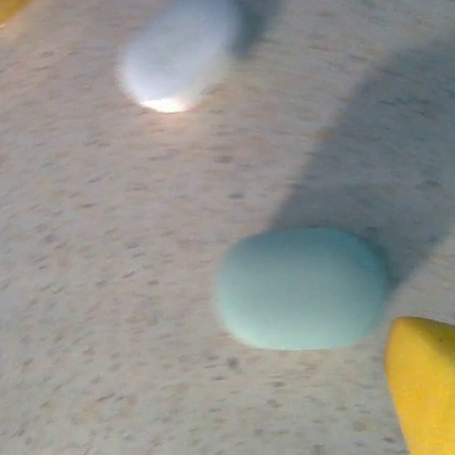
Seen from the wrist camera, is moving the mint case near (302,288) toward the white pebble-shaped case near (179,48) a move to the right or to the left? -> left
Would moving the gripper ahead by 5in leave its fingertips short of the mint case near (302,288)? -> No
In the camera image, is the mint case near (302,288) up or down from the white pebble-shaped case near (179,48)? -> down
